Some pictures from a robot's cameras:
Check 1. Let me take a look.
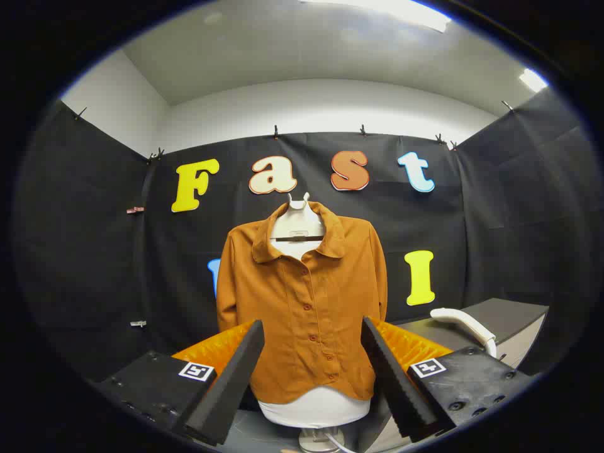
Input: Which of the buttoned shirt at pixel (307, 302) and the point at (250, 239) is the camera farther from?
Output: point at (250, 239)
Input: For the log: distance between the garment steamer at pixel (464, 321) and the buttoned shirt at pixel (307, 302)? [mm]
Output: 412
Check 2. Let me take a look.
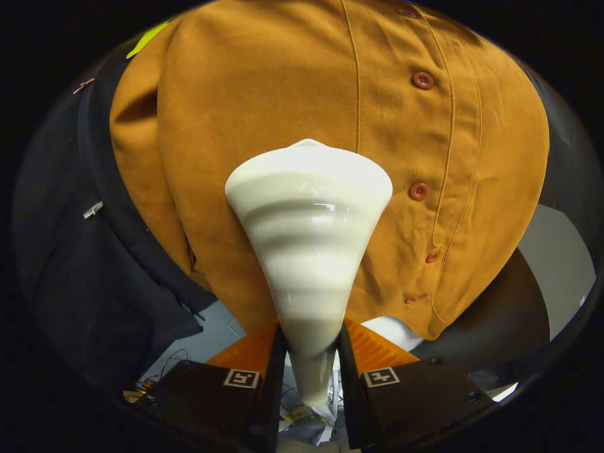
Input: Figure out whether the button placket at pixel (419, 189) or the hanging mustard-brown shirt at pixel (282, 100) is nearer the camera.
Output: hanging mustard-brown shirt
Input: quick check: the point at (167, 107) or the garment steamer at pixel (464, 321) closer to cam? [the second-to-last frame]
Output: garment steamer at pixel (464, 321)
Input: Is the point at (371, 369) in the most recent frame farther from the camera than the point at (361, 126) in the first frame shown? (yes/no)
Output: No.
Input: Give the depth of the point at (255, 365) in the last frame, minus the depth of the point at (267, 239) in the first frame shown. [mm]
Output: -399
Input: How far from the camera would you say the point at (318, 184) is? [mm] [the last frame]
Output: 99
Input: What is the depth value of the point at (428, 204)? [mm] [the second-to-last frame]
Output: 969
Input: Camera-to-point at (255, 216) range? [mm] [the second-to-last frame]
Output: 949
